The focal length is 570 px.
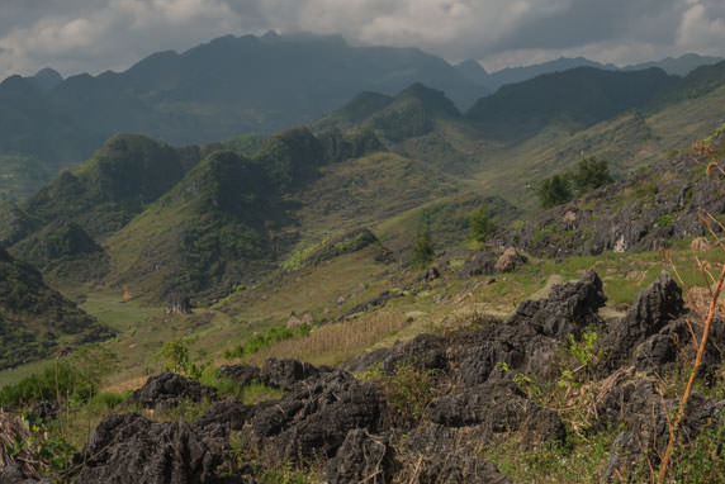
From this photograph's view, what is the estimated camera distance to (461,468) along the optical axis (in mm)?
7049

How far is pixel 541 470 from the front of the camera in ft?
22.3

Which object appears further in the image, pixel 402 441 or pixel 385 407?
pixel 385 407

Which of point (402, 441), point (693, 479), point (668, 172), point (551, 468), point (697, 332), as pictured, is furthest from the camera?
point (668, 172)

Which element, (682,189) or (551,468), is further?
(682,189)

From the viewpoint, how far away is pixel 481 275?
35.6 meters

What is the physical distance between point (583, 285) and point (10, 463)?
12821mm

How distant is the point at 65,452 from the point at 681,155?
6494 cm

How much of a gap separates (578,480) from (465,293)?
2273cm

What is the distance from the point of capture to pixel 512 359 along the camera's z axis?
11.3 m

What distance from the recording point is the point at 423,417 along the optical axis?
33.4 ft

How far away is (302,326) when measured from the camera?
3498 centimetres

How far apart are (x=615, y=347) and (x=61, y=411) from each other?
1394cm

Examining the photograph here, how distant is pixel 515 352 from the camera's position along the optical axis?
1143 cm

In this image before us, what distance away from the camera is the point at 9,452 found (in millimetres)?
9940

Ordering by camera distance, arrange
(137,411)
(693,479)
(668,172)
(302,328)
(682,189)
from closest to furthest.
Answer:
(693,479)
(137,411)
(302,328)
(682,189)
(668,172)

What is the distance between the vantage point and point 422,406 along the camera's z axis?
10.5 meters

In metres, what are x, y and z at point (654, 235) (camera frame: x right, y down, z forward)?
(20.68, -0.28, 41.43)

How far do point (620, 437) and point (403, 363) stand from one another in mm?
6546

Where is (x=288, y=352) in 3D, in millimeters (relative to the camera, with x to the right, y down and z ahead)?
(-3034, 4595, 22885)

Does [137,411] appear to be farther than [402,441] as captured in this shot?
Yes

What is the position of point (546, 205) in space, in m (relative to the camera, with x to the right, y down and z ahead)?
(24.65, -4.44, 78.33)

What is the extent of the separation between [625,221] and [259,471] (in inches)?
1747
